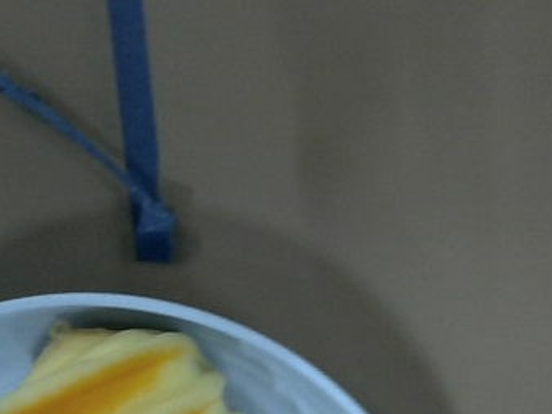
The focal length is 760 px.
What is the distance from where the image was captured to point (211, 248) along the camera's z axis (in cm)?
22.6

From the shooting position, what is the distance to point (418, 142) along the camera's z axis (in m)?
0.22

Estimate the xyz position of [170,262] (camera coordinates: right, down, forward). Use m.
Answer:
(-0.031, 0.016, 0.227)

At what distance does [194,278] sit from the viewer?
0.748 ft

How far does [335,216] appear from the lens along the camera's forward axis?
0.727 feet

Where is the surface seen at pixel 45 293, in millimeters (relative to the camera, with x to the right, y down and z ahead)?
(-70, 26, 232)

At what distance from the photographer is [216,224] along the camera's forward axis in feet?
0.74

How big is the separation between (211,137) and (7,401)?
0.09 m

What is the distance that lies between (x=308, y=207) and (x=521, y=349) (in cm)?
7.7

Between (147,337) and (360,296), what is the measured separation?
6.4 centimetres

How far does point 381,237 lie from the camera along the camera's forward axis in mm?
222

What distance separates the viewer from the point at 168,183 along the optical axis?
0.22 metres

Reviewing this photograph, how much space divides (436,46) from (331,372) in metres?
0.10

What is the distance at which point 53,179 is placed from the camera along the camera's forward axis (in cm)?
22.6

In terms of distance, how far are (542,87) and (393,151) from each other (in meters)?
0.04

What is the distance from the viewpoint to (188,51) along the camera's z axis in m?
0.22

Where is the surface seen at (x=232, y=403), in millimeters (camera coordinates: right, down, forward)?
(-13, 59, 229)

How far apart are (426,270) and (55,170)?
4.42 inches
